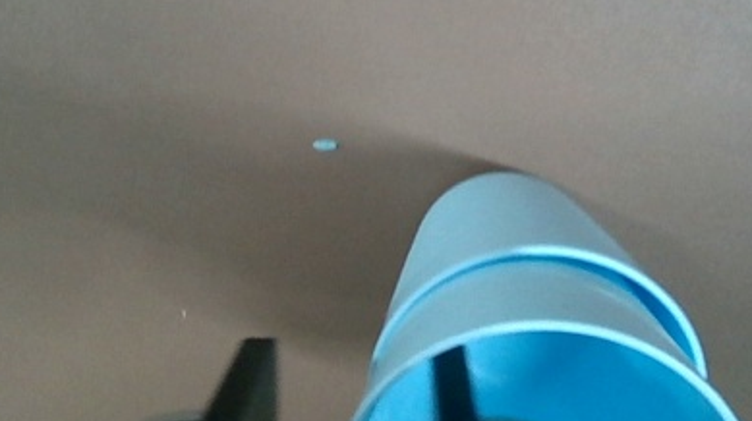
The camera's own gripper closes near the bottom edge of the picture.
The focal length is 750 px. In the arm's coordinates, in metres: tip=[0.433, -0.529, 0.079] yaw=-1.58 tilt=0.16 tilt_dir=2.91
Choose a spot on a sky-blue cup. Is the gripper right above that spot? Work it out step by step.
Sky-blue cup: pixel (582, 352)
Spot straight below the gripper: (351, 411)
Gap right in the picture: about 0.060 m
Gap up in the picture: about -0.012 m (as if seen from straight overhead; perspective puts the point's pixel above the landing spot)
Picture right, in the arm's axes = (cos(yaw), sin(yaw)) = (cos(-1.58), sin(-1.58)) = (-0.009, -1.000)
Picture up, in the arm's axes = (-sin(yaw), cos(yaw)) = (1.000, -0.009)
Move = gap right * picture right + gap up * picture up = 0.060 * (-0.009, -1.000) + (-0.012) * (1.000, -0.009) = (-0.013, -0.060) m
Target = tip + move = (0.433, -0.529) + (-0.013, -0.060) = (0.420, -0.589) m
Distance to move = sqrt((-0.013)^2 + (-0.060)^2) = 0.061 m
Lined up (within 0.02 m)? 0.061 >= 0.02, so no
